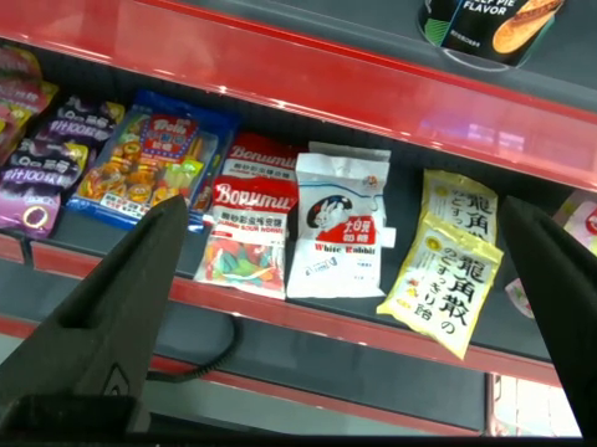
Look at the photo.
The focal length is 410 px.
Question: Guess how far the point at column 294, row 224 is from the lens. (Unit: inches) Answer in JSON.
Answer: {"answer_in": 23.9}

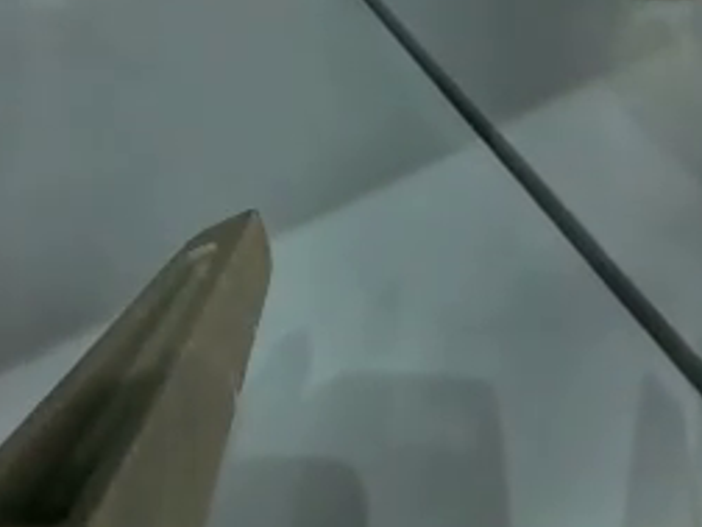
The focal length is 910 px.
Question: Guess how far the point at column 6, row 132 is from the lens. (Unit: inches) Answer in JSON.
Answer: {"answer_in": 11.6}

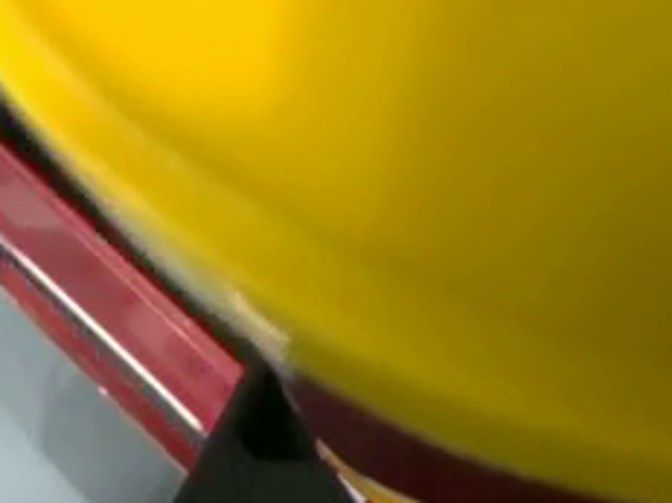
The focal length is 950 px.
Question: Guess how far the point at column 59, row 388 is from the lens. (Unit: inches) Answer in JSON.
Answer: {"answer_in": 49.1}

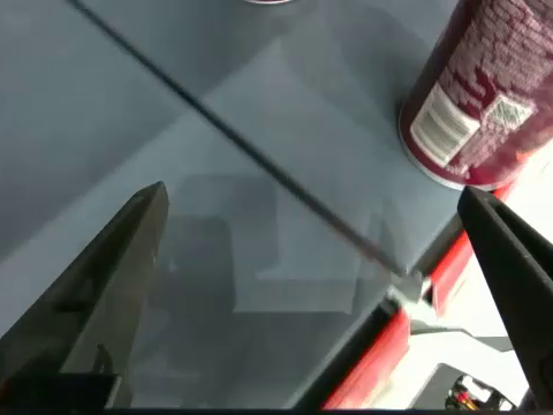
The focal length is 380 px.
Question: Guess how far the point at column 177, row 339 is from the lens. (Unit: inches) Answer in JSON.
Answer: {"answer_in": 6.2}

